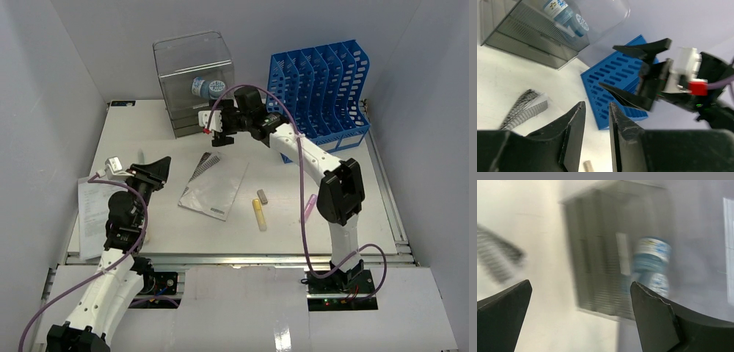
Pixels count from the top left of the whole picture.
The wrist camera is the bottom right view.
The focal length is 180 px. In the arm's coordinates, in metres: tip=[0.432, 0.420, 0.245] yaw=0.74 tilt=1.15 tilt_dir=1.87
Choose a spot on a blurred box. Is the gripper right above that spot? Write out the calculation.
Blurred box: at (601, 267)
Going straight down, the gripper lands at: (499, 282)
Error right in the picture ≈ 0.164 m
Error up in the picture ≈ 0.032 m
Picture right, in the arm's axes = (cos(yaw), sin(yaw)) = (cos(0.74), sin(0.74)) = (0.738, 0.674)
Picture up, in the arm's axes = (-sin(yaw), cos(yaw)) = (-0.674, 0.738)
Move = error right · picture right + error up · picture up = 0.164 · (0.738, 0.674) + 0.032 · (-0.674, 0.738) = (0.099, 0.134) m
Goal = tip + move = (0.432, 0.420) + (0.099, 0.134) = (0.531, 0.554) m
Length of the move = √(0.099² + 0.134²) = 0.167 m
Lined up (within 0.02 m)? 0.167 ≥ 0.02, so no
